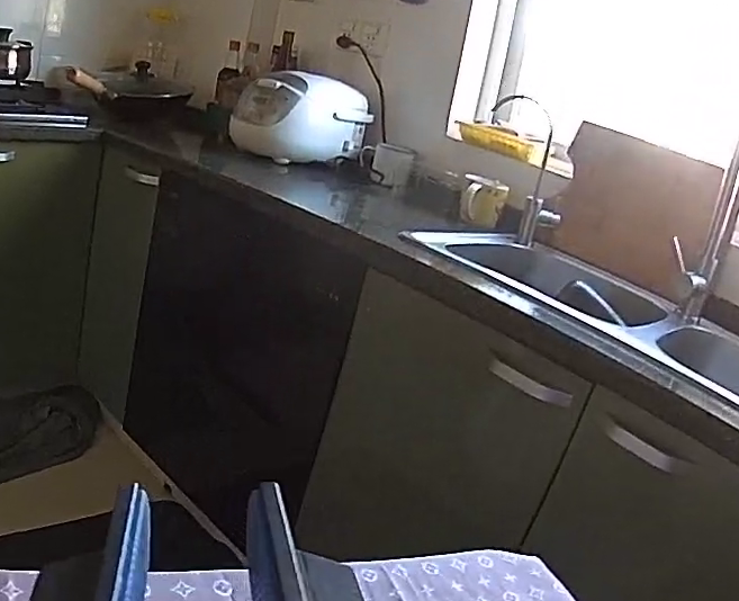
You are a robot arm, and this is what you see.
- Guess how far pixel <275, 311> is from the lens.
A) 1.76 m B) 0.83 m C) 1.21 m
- C
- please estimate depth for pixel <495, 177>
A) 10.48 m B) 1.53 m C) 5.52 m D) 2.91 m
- B
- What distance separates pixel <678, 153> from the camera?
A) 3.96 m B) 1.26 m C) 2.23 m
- B
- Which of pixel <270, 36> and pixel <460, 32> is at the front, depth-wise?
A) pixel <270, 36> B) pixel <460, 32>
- B
